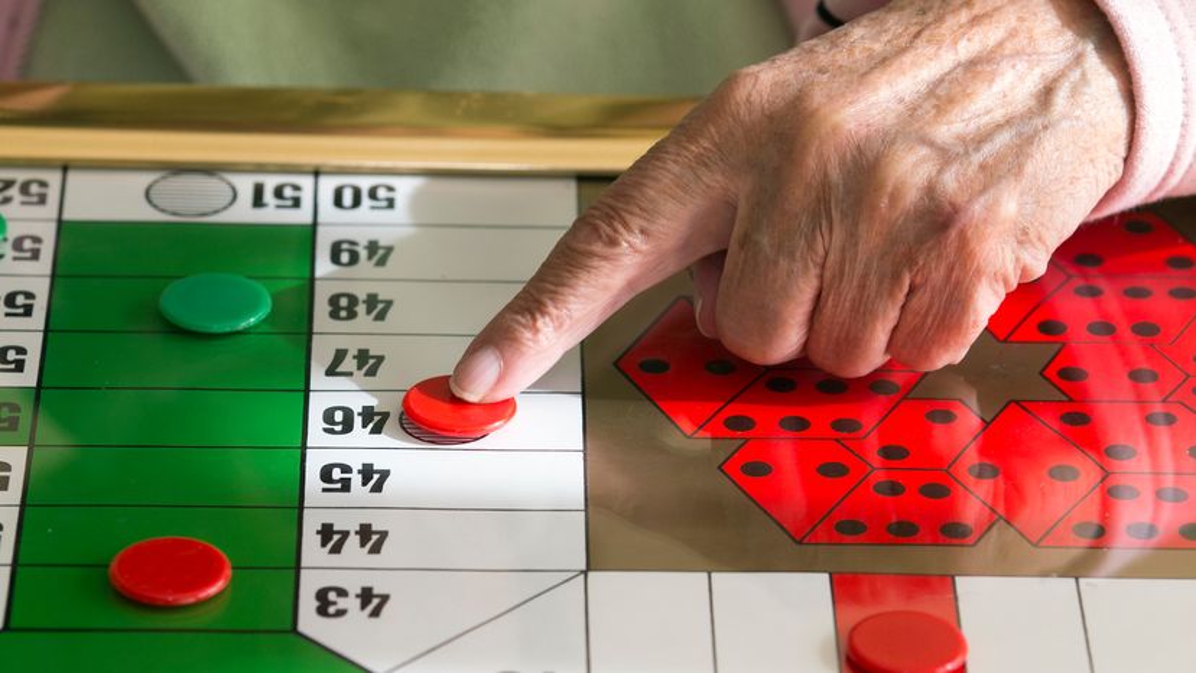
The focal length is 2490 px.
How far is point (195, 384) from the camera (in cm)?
48.1
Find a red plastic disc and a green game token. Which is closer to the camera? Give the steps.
Red plastic disc: at (169, 571), depth ≈ 44.1 cm
Green game token: at (214, 302), depth ≈ 49.4 cm
Comparison: 44.1 < 49.4
Closer to the camera: red plastic disc
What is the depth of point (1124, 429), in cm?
48.3
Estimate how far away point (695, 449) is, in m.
0.475
